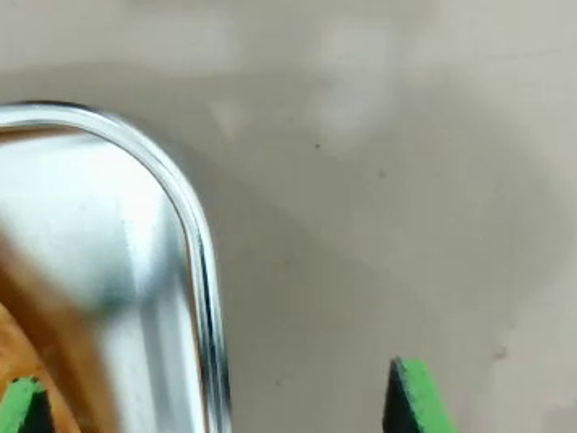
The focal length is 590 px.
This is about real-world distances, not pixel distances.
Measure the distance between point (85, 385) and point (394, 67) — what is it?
0.129 metres

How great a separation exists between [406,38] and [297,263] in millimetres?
67

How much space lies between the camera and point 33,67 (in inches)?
5.56

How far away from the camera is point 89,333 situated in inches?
6.44

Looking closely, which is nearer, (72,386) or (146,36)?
(146,36)

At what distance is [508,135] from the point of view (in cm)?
15.4

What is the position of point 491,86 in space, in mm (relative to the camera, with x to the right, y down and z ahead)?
(55, -35, 150)

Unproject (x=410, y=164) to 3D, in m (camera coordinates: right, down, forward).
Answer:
(0.033, -0.014, 0.155)

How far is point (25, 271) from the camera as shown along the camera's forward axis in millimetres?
157

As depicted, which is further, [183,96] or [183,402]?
[183,402]

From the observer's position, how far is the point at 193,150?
0.494ft

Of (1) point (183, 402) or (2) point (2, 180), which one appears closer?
(2) point (2, 180)

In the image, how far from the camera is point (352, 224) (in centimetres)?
15.9

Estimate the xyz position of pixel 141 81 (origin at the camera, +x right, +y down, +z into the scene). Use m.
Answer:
(-0.037, -0.035, 0.145)

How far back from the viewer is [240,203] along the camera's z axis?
15.5cm

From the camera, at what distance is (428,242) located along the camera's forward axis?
162 mm

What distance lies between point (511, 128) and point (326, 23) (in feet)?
0.189

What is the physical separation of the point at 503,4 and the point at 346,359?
0.110 m

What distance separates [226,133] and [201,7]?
0.033 meters

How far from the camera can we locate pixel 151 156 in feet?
0.483

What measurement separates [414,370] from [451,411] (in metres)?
0.063
